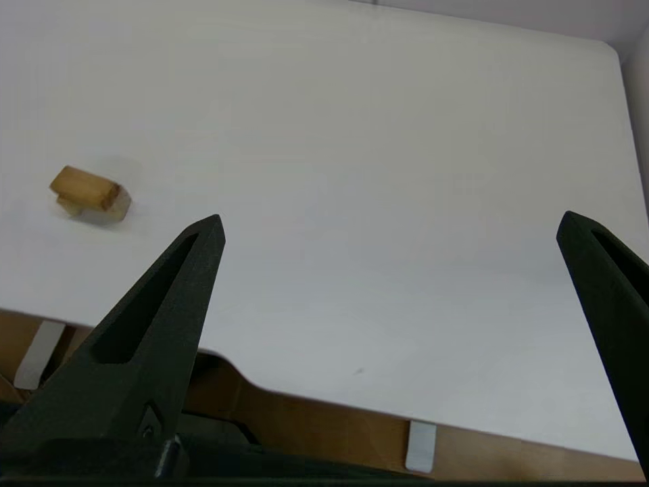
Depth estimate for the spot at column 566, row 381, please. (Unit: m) Around 0.377 metres.
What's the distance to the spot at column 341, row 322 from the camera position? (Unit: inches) About 16.1 inches.
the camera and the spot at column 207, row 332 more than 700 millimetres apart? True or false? false
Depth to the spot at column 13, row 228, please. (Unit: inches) 18.5 inches or so.
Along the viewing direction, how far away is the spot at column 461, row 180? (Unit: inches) 19.7 inches or so.
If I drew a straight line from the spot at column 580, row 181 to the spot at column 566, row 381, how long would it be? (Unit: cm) Straight line: 24.9 centimetres.
